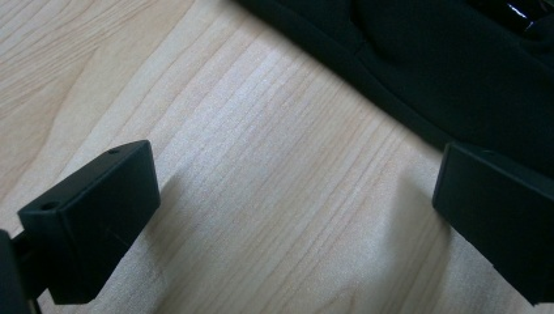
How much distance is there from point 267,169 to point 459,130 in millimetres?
66

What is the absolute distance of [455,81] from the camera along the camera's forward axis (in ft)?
0.322

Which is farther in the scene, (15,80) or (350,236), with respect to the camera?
(15,80)

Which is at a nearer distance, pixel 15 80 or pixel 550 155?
pixel 550 155

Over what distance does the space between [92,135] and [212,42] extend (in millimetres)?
61

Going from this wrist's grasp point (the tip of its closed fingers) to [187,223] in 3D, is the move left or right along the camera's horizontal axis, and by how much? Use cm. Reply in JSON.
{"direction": "left", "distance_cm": 4.0}

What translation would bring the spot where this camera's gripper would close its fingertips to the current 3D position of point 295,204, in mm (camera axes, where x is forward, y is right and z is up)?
(-15, -3, -14)

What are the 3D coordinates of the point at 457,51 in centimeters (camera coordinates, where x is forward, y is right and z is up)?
(9.9, 6.4, 3.7)

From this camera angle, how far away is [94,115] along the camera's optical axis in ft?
0.355

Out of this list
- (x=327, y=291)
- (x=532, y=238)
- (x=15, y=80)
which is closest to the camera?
(x=532, y=238)

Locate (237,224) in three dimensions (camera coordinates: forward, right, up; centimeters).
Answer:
(9.4, -1.3, -2.2)

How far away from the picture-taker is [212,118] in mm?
109

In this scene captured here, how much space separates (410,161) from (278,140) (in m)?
0.049

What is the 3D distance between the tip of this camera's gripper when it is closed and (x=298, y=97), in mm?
26

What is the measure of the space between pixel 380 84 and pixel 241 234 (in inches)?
3.04

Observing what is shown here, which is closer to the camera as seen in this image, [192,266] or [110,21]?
[192,266]

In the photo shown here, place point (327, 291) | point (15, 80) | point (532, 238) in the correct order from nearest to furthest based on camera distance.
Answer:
point (532, 238)
point (327, 291)
point (15, 80)

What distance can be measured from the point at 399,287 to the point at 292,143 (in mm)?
59

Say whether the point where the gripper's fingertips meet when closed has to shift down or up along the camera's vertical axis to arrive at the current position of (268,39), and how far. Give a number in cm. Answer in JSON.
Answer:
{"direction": "up", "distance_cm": 5.3}

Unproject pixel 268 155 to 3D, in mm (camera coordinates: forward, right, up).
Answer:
(103, -3, 1)

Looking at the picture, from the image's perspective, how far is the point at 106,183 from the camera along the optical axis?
64mm

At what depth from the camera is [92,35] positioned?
0.124 metres

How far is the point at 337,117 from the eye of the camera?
0.358ft

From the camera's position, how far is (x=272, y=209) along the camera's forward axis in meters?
0.096

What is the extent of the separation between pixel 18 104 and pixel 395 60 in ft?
0.474

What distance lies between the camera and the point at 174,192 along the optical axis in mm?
98

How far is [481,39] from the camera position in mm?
108
